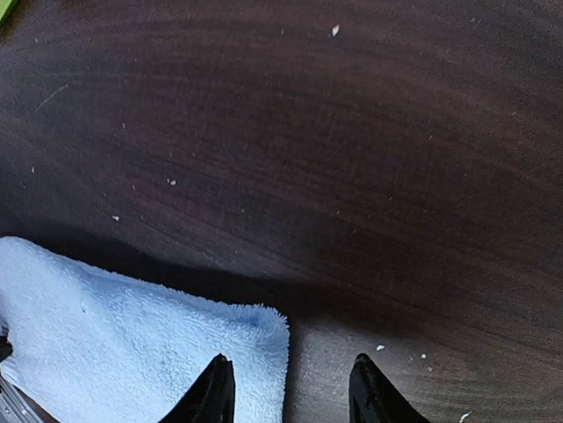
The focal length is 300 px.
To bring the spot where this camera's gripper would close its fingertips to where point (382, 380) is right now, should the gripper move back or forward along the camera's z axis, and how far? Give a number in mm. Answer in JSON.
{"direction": "back", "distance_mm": 20}

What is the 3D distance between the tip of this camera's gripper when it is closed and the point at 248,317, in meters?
0.044

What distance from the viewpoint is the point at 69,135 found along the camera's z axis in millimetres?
174

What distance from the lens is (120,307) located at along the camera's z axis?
144 millimetres

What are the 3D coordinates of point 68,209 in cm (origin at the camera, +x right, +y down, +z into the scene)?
(-15.4, 0.0, 17.2)

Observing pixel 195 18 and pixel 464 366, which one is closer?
pixel 464 366

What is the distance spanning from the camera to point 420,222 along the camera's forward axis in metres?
0.119

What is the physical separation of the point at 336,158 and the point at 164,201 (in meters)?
0.091

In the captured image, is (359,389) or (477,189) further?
(477,189)

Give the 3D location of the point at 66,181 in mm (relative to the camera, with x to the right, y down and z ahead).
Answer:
(-157, -21, 173)

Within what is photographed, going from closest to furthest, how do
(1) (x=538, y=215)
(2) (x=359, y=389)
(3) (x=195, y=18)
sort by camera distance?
1. (2) (x=359, y=389)
2. (1) (x=538, y=215)
3. (3) (x=195, y=18)

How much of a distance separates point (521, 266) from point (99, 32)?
1.004 ft

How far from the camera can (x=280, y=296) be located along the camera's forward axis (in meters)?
0.134

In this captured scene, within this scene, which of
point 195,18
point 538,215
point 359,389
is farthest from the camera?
point 195,18

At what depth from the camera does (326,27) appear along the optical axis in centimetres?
12.8

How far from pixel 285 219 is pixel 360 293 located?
0.047 metres

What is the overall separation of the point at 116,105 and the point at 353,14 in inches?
5.88

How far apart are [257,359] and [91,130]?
0.174m

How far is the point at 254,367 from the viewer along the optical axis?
0.415ft

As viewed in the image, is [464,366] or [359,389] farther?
[464,366]

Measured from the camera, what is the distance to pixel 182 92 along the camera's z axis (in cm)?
14.8

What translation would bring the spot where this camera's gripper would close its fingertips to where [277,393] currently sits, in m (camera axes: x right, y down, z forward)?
(-0.006, 0.034, 0.034)

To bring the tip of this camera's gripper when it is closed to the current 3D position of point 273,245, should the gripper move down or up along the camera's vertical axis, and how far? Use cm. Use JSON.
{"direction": "up", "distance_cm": 3.8}

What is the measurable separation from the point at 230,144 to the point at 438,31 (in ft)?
0.390

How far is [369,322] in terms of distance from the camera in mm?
124

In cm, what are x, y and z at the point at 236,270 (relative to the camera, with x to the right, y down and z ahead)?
(-2.4, 2.9, 13.9)

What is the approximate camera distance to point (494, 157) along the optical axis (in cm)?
11.0
